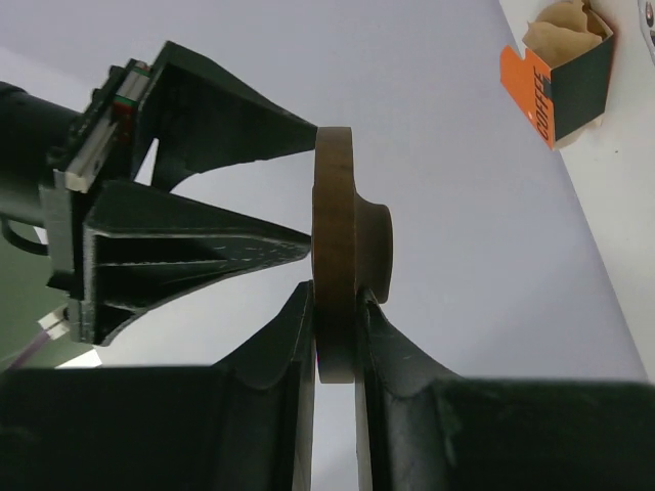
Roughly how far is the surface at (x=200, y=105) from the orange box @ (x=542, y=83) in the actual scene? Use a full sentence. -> The surface at (x=200, y=105) and the orange box @ (x=542, y=83) sit about 33.5 centimetres from each other.
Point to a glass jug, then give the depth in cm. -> This photo doesn't show any glass jug.
